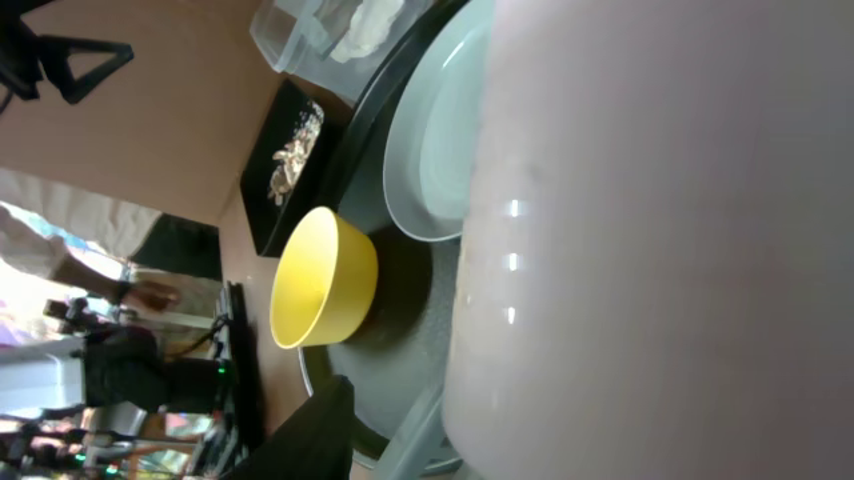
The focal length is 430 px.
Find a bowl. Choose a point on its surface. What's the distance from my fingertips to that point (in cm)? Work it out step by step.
Where the fingertips would meet: pixel (422, 397), depth: about 9.5 cm
Bowl: pixel (342, 246), depth: about 32.7 cm
Ahead = object depth - fingertip depth = 32.7 - 9.5 = 23.2 cm
Right of the fingertips: about -6.1 cm
Down from the fingertips: about -2.9 cm
Total distance = sqrt(ahead^2 + right^2 + down^2) = sqrt(23.2^2 + (-6.1)^2 + (-2.9)^2) = 24.2 cm
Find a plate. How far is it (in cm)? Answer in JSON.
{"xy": [431, 146], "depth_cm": 34.7}
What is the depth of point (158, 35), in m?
0.749
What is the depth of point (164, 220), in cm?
111.4
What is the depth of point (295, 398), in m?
0.422
